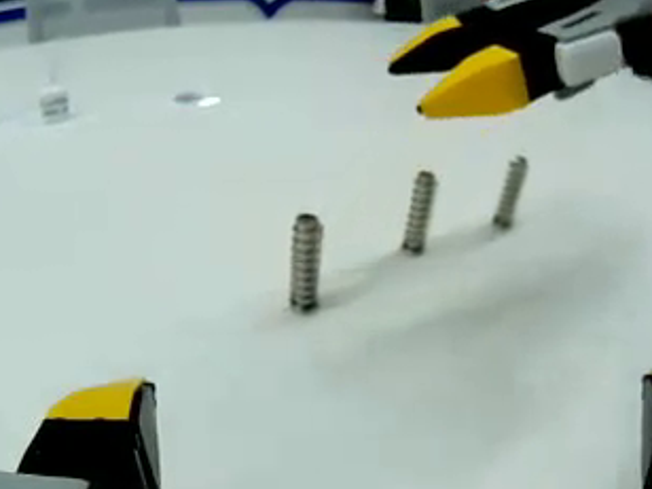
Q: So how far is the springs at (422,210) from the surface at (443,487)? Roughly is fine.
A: The real-world distance between the springs at (422,210) and the surface at (443,487) is approximately 7 inches.
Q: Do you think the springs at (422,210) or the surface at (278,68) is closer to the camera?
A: Between the springs at (422,210) and the surface at (278,68), the one closer to the camera is the springs at (422,210).
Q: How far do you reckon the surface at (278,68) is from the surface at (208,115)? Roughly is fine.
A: Measured point to point, the surface at (278,68) and the surface at (208,115) are 9 inches apart.
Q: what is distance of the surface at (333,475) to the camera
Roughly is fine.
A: The picture puts the surface at (333,475) at a depth of 7 inches.
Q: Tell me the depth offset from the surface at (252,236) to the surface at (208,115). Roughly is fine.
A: Relative to the surface at (252,236), the surface at (208,115) is further back by 7 inches.
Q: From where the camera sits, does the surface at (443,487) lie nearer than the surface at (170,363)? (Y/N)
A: Y
